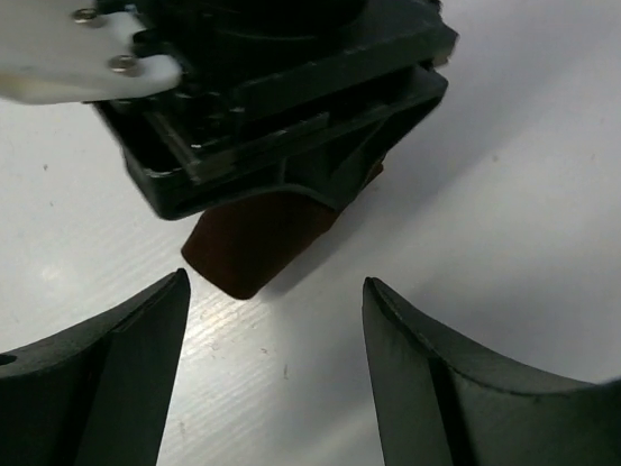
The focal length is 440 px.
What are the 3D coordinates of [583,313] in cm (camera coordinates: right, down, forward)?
(12.5, 3.7, 20.5)

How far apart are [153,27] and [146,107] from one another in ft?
0.061

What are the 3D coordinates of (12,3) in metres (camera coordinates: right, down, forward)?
(-0.058, -0.045, 0.083)

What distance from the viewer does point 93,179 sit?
0.245 metres

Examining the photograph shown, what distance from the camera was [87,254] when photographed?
9.34 inches

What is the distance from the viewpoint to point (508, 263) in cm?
21.3

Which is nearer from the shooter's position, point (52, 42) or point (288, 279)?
point (52, 42)

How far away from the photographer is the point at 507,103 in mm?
227

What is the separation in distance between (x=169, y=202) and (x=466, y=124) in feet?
0.578

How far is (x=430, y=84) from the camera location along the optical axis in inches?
5.54

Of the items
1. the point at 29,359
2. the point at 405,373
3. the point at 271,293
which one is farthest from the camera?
the point at 271,293

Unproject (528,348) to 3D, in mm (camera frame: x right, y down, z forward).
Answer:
(100, 53, 205)

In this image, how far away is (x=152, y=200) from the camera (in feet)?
0.332

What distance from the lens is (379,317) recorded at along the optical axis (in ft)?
0.405

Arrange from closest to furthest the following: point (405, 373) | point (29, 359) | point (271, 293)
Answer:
point (29, 359) < point (405, 373) < point (271, 293)

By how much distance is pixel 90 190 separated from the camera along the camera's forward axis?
9.60 inches

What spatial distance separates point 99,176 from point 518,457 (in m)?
0.247

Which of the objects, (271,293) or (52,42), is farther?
(271,293)

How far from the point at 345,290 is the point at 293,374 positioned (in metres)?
0.048

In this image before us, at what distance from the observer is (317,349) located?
0.706ft

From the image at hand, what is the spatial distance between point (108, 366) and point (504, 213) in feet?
0.632

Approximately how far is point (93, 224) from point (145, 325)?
160 millimetres

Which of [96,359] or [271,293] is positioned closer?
[96,359]
